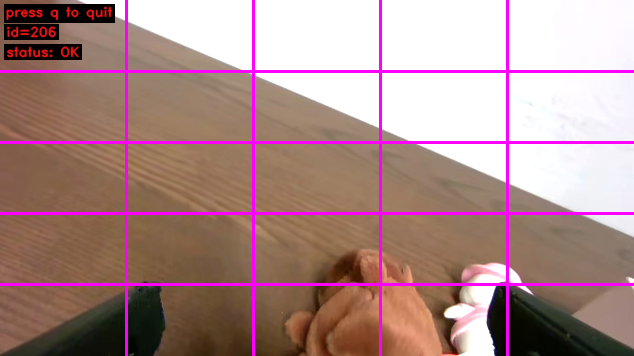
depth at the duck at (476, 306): 293 mm
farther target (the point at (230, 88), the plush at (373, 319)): The point at (230, 88)
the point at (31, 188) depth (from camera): 270 mm
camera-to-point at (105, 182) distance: 301 mm
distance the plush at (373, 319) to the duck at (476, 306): 159 mm
